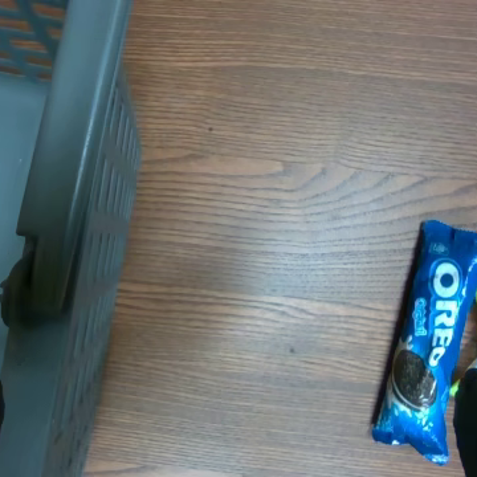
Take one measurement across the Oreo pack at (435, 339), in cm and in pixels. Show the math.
Physical span ≈ 18.7 cm
Edges: (409, 443), (463, 231)
Apparent span = √((463 − 409)² + (443 − 231)²) = 219 px
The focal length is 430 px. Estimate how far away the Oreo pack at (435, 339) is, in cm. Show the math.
Distance = focal length × physical span ÷ apparent span = 430 × 18.7 ÷ 219 = 36.7 cm
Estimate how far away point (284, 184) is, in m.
0.39
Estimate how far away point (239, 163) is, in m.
0.39
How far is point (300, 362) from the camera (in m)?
0.39
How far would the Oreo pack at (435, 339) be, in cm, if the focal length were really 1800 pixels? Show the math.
Distance = focal length × physical span ÷ apparent span = 1800 × 18.7 ÷ 219 = 153.7 cm
